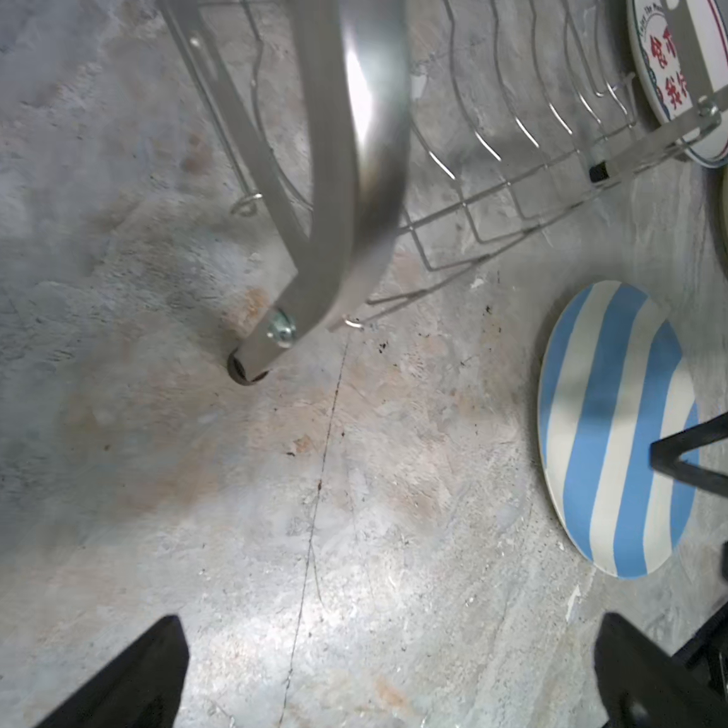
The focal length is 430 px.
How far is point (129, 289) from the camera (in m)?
0.16
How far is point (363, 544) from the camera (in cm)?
20.6
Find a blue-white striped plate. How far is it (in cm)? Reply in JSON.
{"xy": [612, 426], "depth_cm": 32.0}
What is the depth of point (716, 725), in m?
0.06
